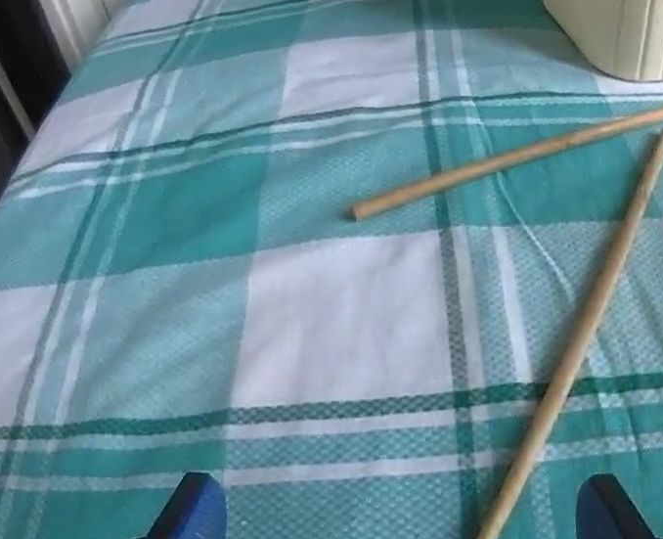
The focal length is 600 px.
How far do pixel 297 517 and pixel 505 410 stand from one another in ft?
0.249

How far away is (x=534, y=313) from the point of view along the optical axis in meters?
0.213

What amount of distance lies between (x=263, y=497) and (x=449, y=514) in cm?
6.0

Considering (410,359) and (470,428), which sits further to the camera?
(410,359)

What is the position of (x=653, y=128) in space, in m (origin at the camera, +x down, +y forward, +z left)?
(-0.076, 0.273, -0.162)

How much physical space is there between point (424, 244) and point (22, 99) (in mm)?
777

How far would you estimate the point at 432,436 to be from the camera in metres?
0.189

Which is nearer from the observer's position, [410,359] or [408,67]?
[410,359]

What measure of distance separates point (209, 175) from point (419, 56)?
0.146 metres

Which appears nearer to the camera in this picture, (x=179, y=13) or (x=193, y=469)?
(x=193, y=469)

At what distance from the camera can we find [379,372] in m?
0.208

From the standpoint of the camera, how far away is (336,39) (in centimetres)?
37.6

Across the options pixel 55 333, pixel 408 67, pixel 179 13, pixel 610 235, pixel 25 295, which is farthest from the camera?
pixel 179 13

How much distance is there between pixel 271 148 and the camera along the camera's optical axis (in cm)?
30.7

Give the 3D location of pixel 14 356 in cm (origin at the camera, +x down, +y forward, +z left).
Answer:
(3.6, 24.7, 14.6)

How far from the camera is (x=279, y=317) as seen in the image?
23.3 cm

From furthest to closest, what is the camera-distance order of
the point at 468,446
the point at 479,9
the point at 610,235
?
the point at 479,9
the point at 610,235
the point at 468,446

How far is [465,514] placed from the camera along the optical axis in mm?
168

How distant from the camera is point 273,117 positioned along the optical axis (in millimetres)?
327

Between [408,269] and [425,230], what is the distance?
0.022 m

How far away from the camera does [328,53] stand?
0.366 meters

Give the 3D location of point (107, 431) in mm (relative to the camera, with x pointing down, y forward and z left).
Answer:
(59, 212, 86)
